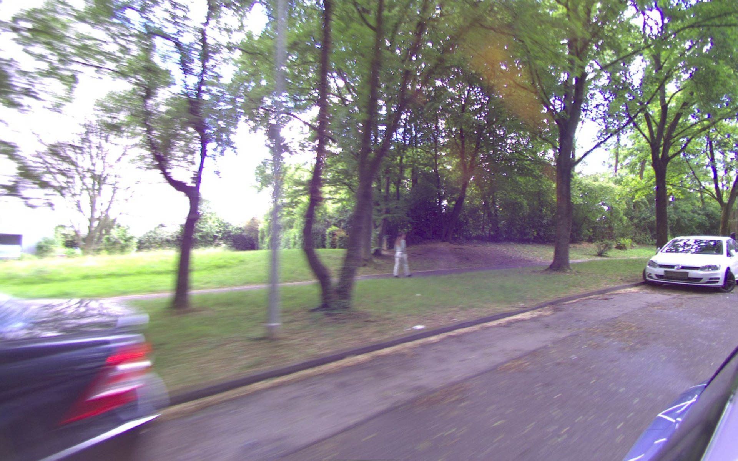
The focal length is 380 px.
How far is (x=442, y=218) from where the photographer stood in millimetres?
24784

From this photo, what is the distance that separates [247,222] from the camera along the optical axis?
48.3 meters

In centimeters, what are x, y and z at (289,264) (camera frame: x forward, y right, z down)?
(1506, -294, 148)

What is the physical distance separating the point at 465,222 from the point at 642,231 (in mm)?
20583

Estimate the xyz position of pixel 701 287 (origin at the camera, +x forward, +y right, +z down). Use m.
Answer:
(10.59, 9.36, 1.63)

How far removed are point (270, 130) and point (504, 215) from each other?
2911cm

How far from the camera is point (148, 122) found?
23.0 ft

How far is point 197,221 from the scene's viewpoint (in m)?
6.98

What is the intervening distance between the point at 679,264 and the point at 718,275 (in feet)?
2.72

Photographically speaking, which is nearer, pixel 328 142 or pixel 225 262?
pixel 328 142

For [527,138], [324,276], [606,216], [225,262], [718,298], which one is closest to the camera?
[324,276]

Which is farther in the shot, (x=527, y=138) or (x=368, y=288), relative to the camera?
(x=527, y=138)

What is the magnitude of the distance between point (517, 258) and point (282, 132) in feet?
64.2

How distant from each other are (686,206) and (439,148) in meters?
25.5

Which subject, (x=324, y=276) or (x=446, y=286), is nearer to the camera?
(x=324, y=276)

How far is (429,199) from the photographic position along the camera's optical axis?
3060 centimetres

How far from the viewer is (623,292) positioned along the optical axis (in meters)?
9.50

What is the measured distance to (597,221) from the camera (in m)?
32.6

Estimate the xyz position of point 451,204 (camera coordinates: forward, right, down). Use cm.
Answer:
(2747, 629, -146)

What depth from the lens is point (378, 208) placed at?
805 inches

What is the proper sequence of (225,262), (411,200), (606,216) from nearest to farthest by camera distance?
(225,262)
(411,200)
(606,216)

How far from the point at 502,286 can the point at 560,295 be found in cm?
141

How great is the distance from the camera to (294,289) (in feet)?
29.9
